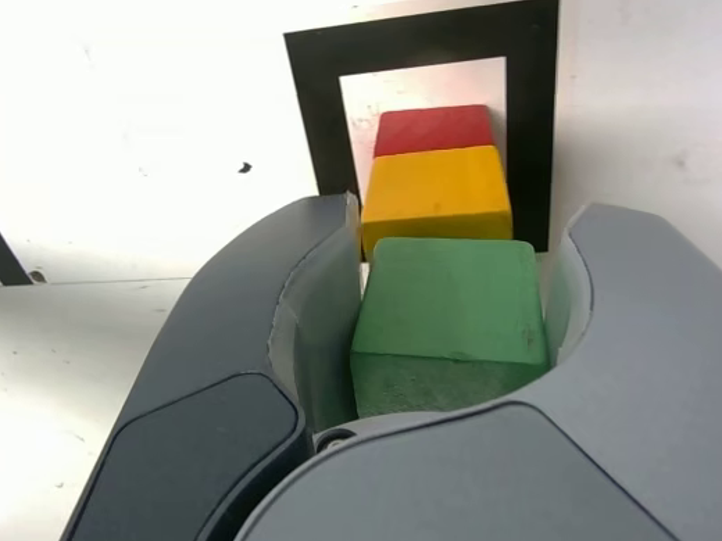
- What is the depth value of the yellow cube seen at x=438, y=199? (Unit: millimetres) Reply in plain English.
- Along the camera's viewing axis, the yellow cube seen at x=438, y=199 is 151 mm out.
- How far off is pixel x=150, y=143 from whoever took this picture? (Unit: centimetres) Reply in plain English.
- In this image, the depth of pixel x=150, y=143 is roughly 23.0 cm.
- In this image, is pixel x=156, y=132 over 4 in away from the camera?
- yes
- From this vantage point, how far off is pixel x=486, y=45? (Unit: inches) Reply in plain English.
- From where the picture was taken, pixel x=486, y=45 is about 7.5 in away.
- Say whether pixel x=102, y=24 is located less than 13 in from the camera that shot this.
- yes
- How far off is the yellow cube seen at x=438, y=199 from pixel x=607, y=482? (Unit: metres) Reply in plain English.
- The real-world distance between pixel x=607, y=482 and the yellow cube seen at x=438, y=199 is approximately 0.105 m.
